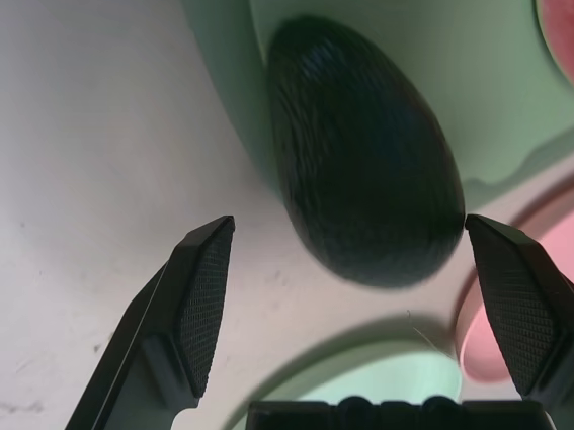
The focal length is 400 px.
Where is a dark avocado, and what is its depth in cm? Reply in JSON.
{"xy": [370, 177], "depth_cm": 10.7}
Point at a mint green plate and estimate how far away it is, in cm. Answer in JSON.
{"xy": [456, 23], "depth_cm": 14.9}
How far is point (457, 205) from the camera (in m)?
0.120
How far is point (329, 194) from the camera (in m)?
0.108
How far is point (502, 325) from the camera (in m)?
0.098
